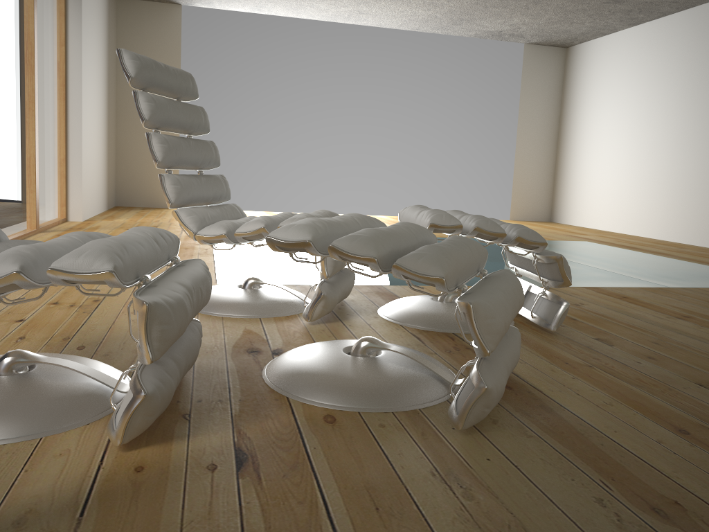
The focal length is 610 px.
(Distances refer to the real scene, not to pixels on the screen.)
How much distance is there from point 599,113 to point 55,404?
785cm

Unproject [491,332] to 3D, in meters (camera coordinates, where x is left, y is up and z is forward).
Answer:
(-0.29, -0.18, 1.31)

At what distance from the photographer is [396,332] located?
2.20m

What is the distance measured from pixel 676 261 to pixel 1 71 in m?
4.92

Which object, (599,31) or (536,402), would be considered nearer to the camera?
(536,402)

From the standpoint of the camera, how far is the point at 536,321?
233cm

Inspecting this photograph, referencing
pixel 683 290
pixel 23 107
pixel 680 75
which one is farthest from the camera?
pixel 680 75

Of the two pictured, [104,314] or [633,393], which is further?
[104,314]

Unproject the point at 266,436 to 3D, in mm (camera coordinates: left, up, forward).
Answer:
(185, -397, 1288)

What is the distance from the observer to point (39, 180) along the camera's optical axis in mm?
4597

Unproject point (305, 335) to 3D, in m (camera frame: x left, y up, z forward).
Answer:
(0.17, -0.30, 2.09)

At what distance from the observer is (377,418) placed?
1.41 metres

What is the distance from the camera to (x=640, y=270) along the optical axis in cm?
418

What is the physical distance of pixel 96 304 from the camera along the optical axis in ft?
7.81

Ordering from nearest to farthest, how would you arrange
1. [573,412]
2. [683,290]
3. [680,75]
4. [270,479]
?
[270,479]
[573,412]
[683,290]
[680,75]

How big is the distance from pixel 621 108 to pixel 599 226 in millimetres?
1476

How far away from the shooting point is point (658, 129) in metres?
6.84

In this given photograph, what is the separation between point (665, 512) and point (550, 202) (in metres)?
8.22

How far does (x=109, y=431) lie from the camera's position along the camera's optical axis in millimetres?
1207

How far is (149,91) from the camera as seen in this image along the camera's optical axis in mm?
2445

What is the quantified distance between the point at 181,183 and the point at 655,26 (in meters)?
6.53

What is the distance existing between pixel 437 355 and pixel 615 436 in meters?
0.65

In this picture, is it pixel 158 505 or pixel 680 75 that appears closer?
pixel 158 505
